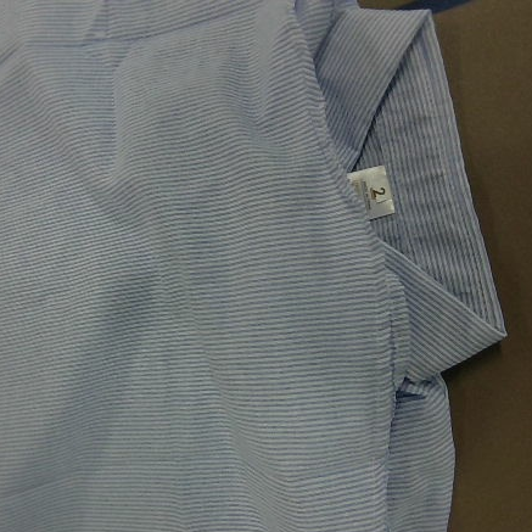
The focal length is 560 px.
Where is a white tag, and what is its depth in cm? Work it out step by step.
Pixel: (371, 182)
Edge pixels: (365, 170), (378, 217)
Size in the image = √((378 − 365)² + (217 − 170)²) = 49 px
True size ≈ 2.6 cm
Distance from the camera = focal length × true size ÷ size in the image = 560 × 2.6 ÷ 49 = 29.7 cm
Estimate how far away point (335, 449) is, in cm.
26.2
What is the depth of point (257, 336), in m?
0.274
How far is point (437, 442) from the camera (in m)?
0.273
